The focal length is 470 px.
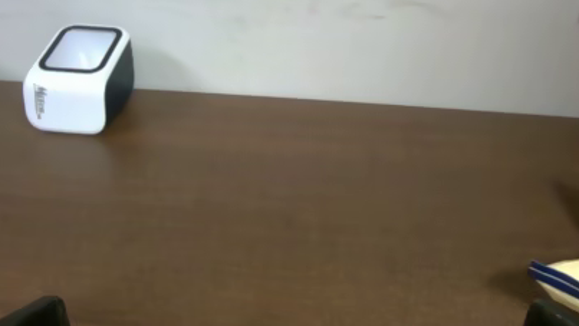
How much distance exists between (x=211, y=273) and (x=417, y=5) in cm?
40.7

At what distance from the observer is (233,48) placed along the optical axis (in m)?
0.601

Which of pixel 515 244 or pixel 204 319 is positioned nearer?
pixel 204 319

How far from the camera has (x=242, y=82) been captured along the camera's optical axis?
2.048ft

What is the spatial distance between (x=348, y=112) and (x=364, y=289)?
12.06 inches

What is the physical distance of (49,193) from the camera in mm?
420

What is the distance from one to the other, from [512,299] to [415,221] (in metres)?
0.101

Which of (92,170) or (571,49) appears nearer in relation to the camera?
(92,170)

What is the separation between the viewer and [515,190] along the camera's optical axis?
0.461 meters

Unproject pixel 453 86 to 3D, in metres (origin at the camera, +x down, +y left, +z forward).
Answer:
(-0.100, -0.216, 0.608)

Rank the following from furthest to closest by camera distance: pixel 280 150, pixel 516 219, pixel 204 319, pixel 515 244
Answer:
1. pixel 280 150
2. pixel 516 219
3. pixel 515 244
4. pixel 204 319

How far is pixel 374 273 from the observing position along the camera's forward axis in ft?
1.153

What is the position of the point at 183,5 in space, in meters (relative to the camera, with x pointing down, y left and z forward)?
(-0.197, 0.132, 0.577)

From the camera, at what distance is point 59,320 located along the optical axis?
0.306ft

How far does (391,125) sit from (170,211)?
296 mm

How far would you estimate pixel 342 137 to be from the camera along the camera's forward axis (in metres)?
0.538

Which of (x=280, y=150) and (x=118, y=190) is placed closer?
(x=118, y=190)

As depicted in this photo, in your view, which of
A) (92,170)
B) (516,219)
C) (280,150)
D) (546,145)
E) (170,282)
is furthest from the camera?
(546,145)

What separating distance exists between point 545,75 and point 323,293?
0.450 meters

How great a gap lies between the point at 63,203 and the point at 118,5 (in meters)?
0.292

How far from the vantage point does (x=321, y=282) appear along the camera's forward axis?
34.2 centimetres

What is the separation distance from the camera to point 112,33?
1.808 feet

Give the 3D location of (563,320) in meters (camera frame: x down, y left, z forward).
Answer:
(0.028, -0.048, 0.082)
